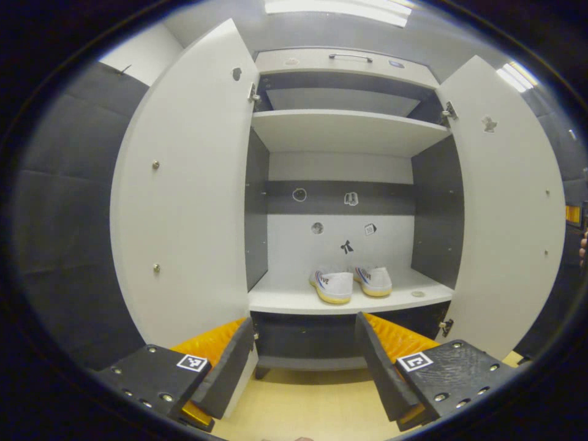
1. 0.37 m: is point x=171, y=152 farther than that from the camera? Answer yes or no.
No.
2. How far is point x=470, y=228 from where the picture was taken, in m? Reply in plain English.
The distance from the camera to point x=470, y=228 comes out to 0.293 m.
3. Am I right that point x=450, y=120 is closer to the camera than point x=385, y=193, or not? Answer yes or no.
Yes.
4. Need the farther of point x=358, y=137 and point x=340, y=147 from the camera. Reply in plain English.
Of the pair point x=358, y=137 and point x=340, y=147, the one farther out is point x=340, y=147.
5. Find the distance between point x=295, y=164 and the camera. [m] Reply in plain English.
In camera coordinates, point x=295, y=164 has a depth of 0.612 m.
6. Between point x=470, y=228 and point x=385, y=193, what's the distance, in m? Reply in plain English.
In the real scene, point x=470, y=228 and point x=385, y=193 are separated by 0.324 m, point to point.
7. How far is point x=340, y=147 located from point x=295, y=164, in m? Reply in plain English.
The actual distance between point x=340, y=147 and point x=295, y=164 is close to 0.158 m.
